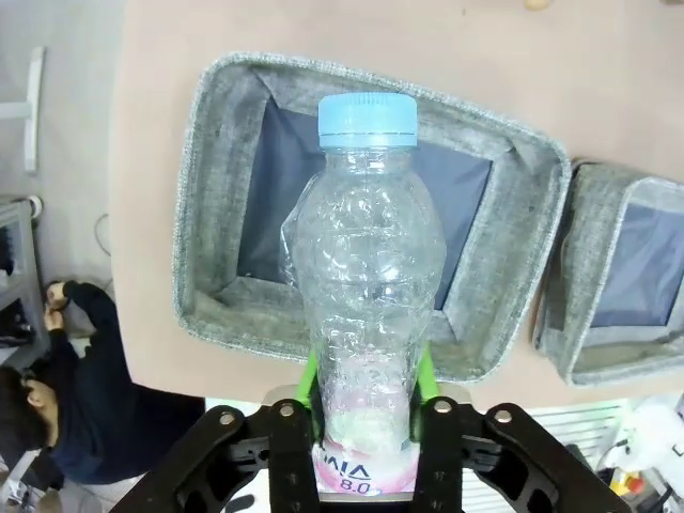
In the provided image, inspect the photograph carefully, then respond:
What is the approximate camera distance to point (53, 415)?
77.6 centimetres

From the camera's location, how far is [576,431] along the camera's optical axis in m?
0.672

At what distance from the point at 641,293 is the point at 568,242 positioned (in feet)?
0.611

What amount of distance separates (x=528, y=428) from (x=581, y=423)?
78.2 centimetres

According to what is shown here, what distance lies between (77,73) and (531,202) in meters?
1.460

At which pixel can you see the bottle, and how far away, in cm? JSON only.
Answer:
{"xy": [367, 267], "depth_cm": 10.4}

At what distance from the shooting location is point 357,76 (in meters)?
0.237

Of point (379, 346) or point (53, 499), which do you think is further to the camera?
point (53, 499)

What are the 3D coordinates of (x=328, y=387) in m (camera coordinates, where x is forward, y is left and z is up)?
(0.117, 0.006, -0.039)

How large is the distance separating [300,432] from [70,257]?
5.136 ft

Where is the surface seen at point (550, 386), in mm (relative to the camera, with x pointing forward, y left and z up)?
(434, -261, -159)

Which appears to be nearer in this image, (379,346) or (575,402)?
(379,346)

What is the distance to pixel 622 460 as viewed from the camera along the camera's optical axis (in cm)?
65.5

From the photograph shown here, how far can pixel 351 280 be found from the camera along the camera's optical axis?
4.15 inches

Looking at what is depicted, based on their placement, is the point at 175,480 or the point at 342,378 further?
the point at 342,378

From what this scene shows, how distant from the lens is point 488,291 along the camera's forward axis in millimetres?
357

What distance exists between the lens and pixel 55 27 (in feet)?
3.077

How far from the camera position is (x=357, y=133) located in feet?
0.334

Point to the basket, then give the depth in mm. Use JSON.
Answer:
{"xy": [502, 246], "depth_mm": 344}
